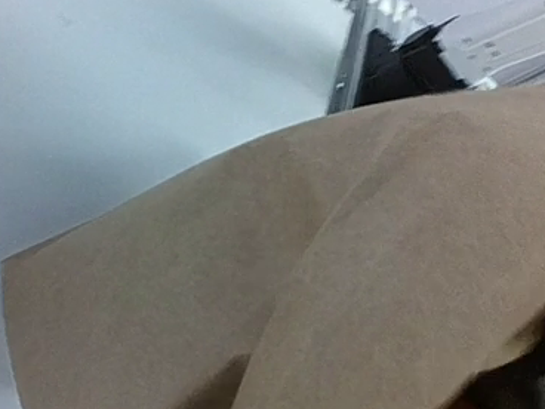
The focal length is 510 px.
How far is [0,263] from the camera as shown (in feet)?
1.116

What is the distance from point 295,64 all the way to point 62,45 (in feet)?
0.888

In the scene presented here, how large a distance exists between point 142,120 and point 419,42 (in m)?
0.295

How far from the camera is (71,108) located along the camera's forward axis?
403 millimetres

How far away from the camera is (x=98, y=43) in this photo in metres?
0.432

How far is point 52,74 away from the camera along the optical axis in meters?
0.400

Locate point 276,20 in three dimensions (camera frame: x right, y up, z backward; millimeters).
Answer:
(7, 220, -575)

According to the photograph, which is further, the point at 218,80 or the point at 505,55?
the point at 218,80

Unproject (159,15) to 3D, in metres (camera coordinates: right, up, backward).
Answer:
(-0.114, 0.193, -0.480)

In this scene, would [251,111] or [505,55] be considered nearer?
[505,55]

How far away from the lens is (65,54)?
0.411m

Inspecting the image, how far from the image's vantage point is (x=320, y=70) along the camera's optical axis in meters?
0.596

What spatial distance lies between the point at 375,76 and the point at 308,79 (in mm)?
84

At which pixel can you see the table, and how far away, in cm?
[138,65], 45.2 cm

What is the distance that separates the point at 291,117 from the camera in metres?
0.547

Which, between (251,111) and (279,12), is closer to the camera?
(251,111)

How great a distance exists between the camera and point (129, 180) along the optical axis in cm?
41.9

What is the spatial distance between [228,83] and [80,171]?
0.616 feet
